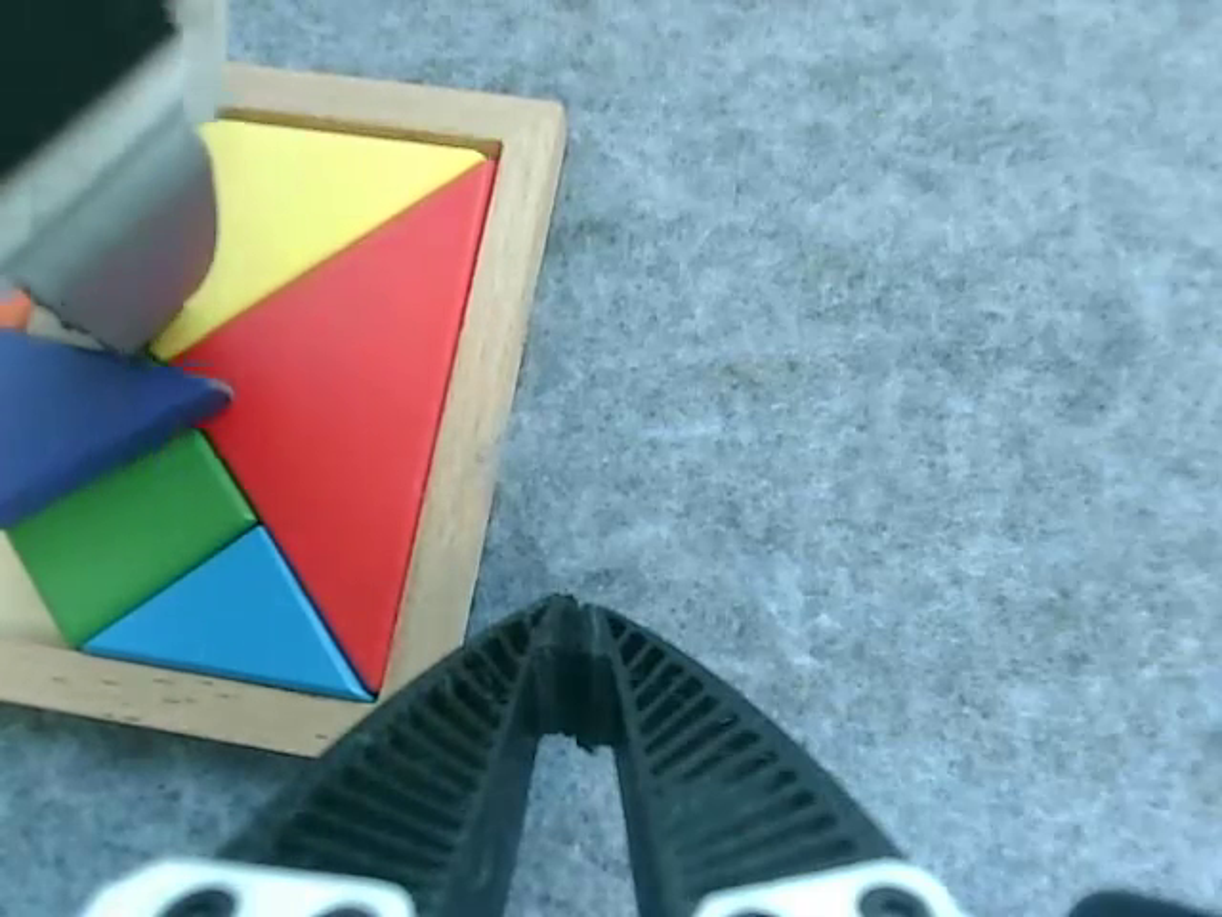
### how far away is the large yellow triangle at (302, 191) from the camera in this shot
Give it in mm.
Maybe 154 millimeters.

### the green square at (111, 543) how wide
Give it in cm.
About 2.1 centimeters, judging by the image.

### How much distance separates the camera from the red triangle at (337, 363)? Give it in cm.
Estimated at 14.6 centimeters.

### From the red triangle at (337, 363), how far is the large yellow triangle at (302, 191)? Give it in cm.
Best guess: 3.3 centimeters.

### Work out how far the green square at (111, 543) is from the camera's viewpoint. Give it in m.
Approximately 0.138 meters.

